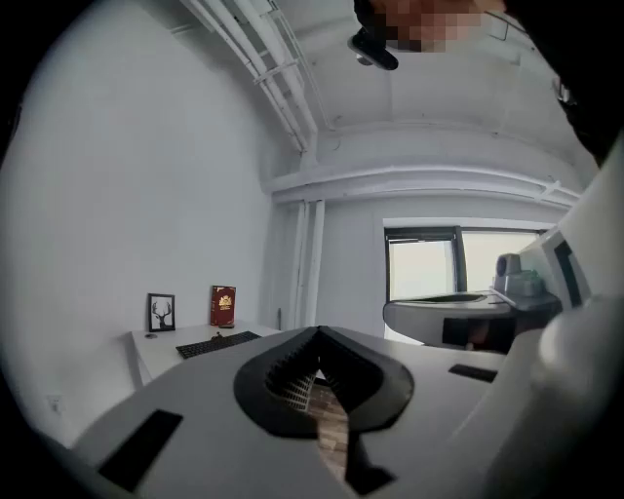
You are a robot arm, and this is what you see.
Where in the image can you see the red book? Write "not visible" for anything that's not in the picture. (222, 306)
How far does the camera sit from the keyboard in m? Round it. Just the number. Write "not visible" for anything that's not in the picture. 0.6
